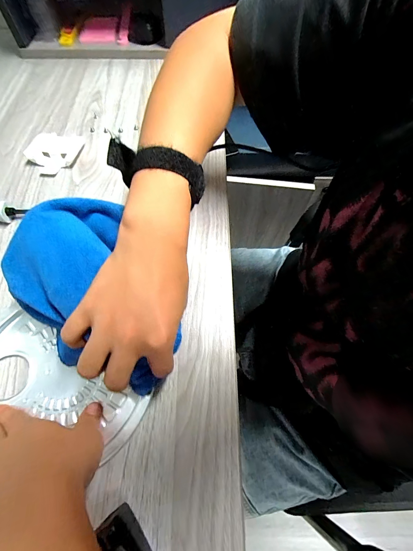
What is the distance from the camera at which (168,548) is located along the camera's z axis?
213mm

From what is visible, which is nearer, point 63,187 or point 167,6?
point 63,187

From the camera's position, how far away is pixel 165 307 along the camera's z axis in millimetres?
202

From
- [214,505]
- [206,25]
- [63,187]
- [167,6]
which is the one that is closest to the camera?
[214,505]

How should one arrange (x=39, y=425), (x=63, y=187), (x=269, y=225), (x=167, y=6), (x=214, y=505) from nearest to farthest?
(x=39, y=425) < (x=214, y=505) < (x=63, y=187) < (x=167, y=6) < (x=269, y=225)

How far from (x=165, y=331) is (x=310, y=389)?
21.9cm

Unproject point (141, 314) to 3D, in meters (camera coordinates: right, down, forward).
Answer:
(-0.048, 0.029, 0.198)

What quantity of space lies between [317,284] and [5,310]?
348 millimetres

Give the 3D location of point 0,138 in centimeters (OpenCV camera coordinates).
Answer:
(-33.6, -22.2, 43.3)

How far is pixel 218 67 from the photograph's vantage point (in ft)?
0.81

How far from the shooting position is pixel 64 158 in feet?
1.31

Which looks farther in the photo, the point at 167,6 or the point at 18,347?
the point at 167,6

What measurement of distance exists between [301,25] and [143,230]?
0.674ft

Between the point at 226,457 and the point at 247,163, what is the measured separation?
53.3cm

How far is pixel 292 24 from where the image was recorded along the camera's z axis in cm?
21.3

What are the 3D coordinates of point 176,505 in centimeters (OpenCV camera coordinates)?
(-2.5, 19.6, 22.6)

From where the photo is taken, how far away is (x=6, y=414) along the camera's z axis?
0.23 m

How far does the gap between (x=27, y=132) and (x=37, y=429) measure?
1.512ft

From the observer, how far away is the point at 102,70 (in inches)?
20.49

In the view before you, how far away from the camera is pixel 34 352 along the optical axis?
0.913 feet

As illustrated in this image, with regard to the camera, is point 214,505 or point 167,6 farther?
point 167,6

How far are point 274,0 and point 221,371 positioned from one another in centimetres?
33.0

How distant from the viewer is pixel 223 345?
11.17 inches
